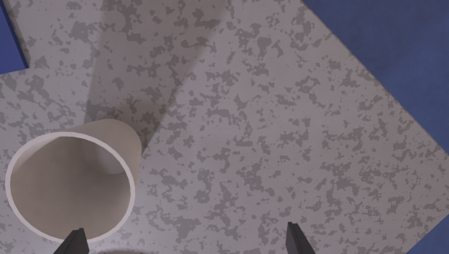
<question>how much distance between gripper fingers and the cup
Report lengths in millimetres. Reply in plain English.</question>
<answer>The gap is 156 mm.</answer>
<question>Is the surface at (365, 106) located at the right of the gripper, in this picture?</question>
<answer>yes</answer>
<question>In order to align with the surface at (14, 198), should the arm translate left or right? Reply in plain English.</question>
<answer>Left.</answer>
